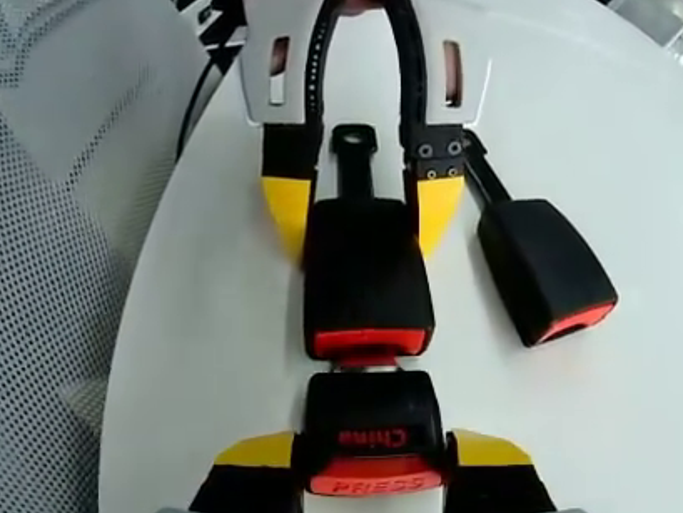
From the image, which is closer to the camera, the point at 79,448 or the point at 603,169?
the point at 79,448

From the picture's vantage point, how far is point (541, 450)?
4.66 inches

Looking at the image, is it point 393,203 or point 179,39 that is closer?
point 393,203

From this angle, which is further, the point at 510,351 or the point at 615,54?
the point at 615,54

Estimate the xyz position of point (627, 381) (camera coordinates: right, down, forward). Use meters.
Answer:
(0.149, 0.063, 0.132)

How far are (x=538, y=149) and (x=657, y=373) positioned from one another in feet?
0.590

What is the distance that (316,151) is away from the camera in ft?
0.436

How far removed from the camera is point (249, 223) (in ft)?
0.613

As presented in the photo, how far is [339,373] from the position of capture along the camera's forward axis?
12.3cm

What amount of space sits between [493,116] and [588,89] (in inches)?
7.92

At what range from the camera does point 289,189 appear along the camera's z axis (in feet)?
0.458

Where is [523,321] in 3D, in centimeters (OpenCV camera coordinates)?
(8.0, 2.8, 14.0)

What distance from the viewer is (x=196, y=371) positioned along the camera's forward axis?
0.462ft

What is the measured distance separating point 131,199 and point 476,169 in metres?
0.217

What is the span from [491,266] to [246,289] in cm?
12.0

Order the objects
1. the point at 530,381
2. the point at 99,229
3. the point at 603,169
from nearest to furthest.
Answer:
the point at 530,381, the point at 99,229, the point at 603,169

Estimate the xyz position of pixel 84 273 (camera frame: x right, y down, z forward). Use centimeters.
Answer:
(-14.2, 0.6, 15.8)

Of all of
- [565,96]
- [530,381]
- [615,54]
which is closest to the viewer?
[530,381]

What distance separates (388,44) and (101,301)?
1.146 feet

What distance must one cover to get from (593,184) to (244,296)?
0.251 metres

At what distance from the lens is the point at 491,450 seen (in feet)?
0.272

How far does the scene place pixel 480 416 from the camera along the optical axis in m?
0.129

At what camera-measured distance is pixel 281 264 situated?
0.172 meters
